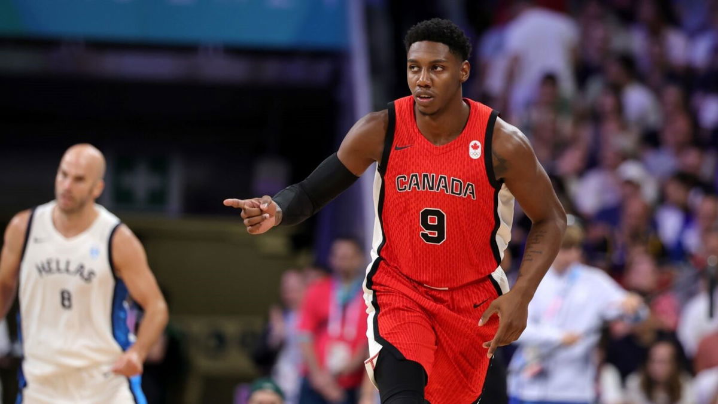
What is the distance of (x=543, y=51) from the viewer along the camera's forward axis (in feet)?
85.6

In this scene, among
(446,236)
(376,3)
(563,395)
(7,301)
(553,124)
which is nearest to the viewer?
(446,236)

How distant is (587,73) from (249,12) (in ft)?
13.5

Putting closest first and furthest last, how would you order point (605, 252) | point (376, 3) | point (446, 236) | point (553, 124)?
point (446, 236) < point (605, 252) < point (553, 124) < point (376, 3)

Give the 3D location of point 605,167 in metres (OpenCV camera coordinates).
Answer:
(2.60, -0.36, 23.45)

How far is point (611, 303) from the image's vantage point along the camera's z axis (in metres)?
16.9

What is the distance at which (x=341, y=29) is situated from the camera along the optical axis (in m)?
27.1

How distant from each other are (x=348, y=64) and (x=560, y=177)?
234 inches

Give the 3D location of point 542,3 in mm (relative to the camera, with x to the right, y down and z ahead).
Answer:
(2253, -2425, 27156)

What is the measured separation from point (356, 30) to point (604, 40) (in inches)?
118

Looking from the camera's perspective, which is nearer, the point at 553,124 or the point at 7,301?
the point at 7,301

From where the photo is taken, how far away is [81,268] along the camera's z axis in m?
13.7

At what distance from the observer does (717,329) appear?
60.9 ft

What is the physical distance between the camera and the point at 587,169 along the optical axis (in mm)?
23703

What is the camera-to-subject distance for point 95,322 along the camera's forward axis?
13703 millimetres

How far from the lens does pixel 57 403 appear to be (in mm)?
13516

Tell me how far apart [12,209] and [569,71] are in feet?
34.7

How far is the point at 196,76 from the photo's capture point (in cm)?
2850

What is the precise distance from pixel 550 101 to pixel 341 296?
6403 millimetres

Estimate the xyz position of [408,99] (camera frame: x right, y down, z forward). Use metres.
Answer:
(0.24, -0.50, 10.77)

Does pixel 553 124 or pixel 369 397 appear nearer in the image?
pixel 369 397

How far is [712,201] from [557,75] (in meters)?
5.03

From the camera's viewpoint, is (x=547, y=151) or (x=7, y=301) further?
(x=547, y=151)
